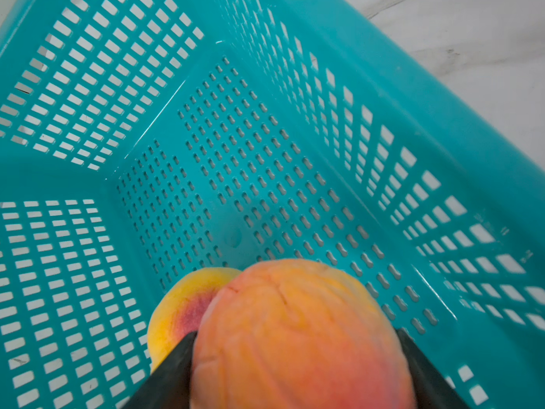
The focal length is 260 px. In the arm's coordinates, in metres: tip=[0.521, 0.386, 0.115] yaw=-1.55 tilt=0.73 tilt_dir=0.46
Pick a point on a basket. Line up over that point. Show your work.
Basket: pixel (517, 157)
Where the gripper would land: (297, 346)
Error right in the picture ≈ 0.066 m
Error up in the picture ≈ 0.054 m
Picture right, in the arm's axes = (cos(yaw), sin(yaw)) = (cos(-1.55), sin(-1.55)) = (0.021, -1.000)
Picture up, in the arm's axes = (-sin(yaw), cos(yaw)) = (1.000, 0.021)
Move = error right × picture right + error up × picture up = 0.066 × (0.021, -1.000) + 0.054 × (1.000, 0.021) = (0.055, -0.065) m
Target = tip + move = (0.521, 0.386) + (0.055, -0.065) = (0.576, 0.321) m
Length of the move = √(0.055² + (-0.065)²) = 0.085 m
Lined up before moving (within 0.02 m)? 0.085 ≥ 0.02, so no
